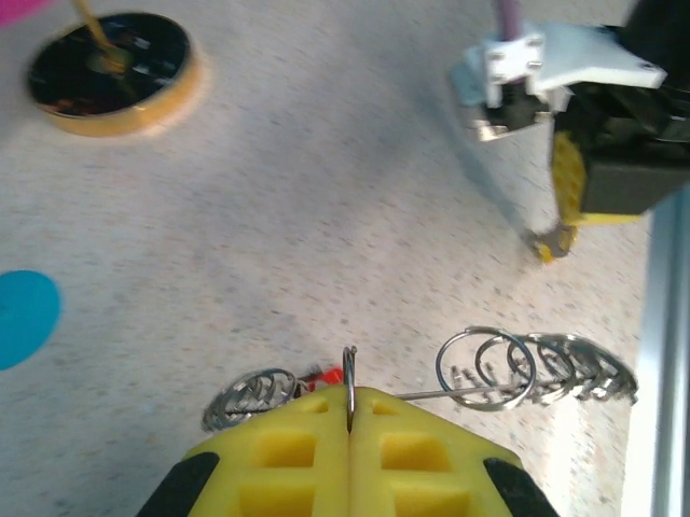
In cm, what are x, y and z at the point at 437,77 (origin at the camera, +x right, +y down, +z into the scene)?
(8.9, -17.5, 40.4)

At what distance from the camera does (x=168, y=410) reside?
0.860 feet

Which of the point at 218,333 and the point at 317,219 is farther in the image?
the point at 317,219

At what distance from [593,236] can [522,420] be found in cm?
15.3

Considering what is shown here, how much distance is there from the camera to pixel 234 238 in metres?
0.32

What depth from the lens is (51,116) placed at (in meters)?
0.37

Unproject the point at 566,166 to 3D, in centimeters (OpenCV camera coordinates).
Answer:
(12.4, -5.1, 23.4)

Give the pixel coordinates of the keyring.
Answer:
(348, 372)

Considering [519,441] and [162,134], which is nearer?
[519,441]

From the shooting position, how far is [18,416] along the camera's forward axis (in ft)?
0.86

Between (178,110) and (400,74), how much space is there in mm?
213

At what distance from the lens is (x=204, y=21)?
1.485 feet

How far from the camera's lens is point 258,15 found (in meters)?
0.46

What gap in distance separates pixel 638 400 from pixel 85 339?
0.36 m

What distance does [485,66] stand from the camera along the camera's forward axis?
0.17 meters

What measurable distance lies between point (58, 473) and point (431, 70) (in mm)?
433

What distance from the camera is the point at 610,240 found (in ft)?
1.03

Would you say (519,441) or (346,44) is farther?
(346,44)
